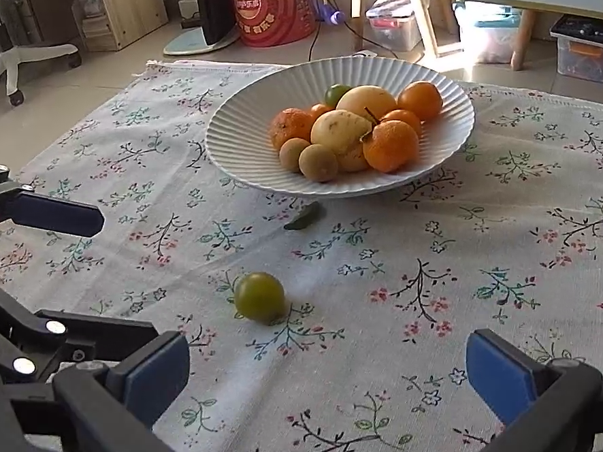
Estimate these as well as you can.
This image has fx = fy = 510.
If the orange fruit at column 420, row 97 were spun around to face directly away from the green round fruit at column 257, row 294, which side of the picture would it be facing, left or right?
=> Right
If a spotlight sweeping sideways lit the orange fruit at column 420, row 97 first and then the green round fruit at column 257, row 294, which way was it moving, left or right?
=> Left
